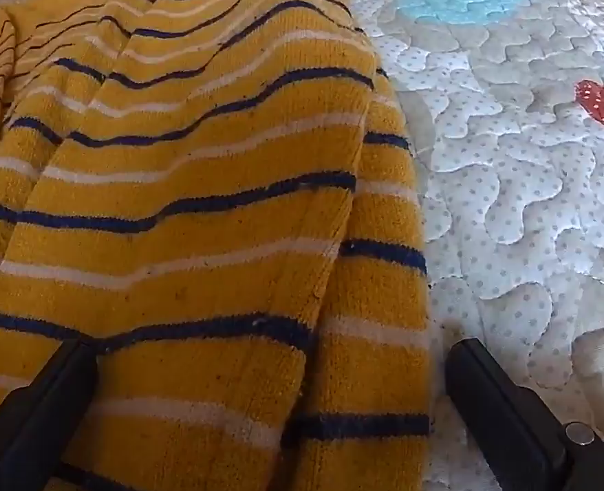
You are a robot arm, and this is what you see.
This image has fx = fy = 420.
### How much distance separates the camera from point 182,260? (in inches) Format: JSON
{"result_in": 4.2}

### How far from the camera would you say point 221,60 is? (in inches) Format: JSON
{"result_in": 6.5}

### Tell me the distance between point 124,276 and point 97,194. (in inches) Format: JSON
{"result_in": 1.6}

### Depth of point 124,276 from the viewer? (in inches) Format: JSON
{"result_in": 4.5}

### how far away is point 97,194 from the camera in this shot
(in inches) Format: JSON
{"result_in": 5.4}

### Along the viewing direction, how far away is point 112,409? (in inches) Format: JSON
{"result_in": 3.3}

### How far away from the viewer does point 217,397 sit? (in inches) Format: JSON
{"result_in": 3.0}

